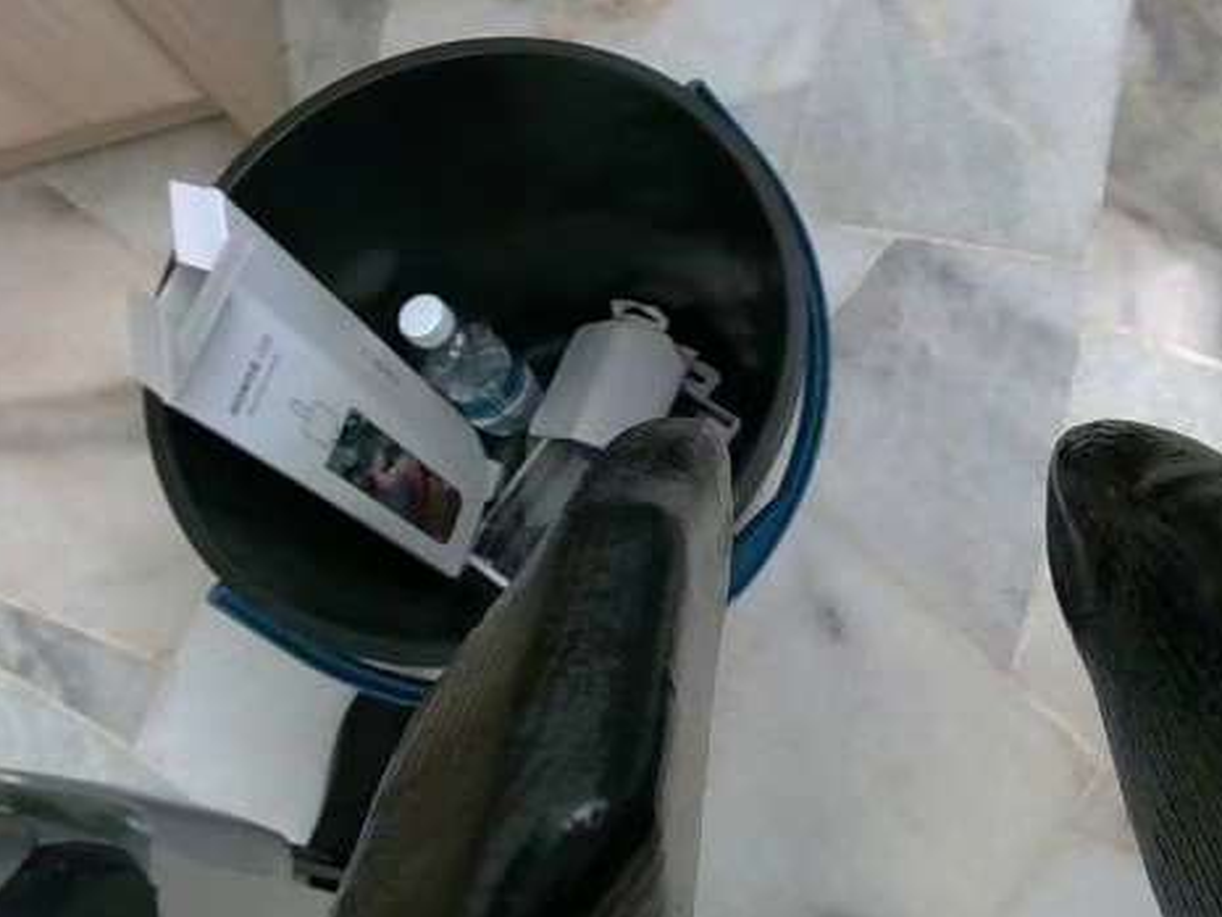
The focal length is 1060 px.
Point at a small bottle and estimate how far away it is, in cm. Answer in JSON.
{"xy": [469, 363], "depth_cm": 66.5}
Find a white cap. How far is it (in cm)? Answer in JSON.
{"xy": [424, 319], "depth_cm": 62.7}
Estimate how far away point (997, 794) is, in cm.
66.5
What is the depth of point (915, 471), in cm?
73.1
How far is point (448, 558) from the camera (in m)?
0.64
